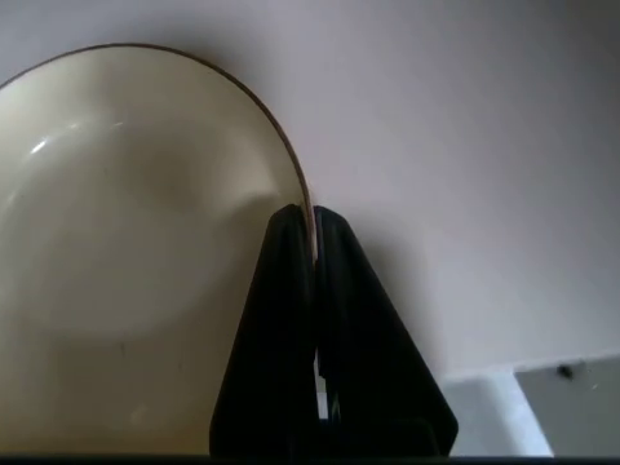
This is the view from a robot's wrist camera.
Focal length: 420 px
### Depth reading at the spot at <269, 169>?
0.143 m, roughly.

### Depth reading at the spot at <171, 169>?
0.158 m, roughly.

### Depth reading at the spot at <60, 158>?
0.161 m, roughly.

